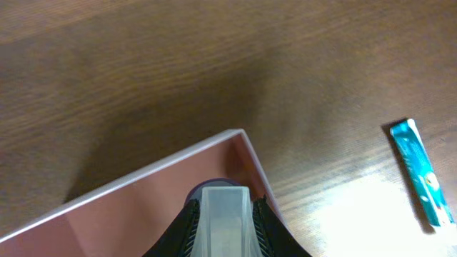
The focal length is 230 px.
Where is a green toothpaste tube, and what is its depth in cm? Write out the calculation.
Location: (403, 131)
Endpoints: (400, 123), (442, 226)
Apparent size = √((442 − 400)² + (226 − 123)²) = 111 px
True size ≈ 12.5 cm
Depth = focal length × true size / apparent size = 230 × 12.5 / 111 = 25.9 cm
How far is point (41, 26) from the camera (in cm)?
24.0
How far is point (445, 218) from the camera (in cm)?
25.9
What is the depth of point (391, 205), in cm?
27.6
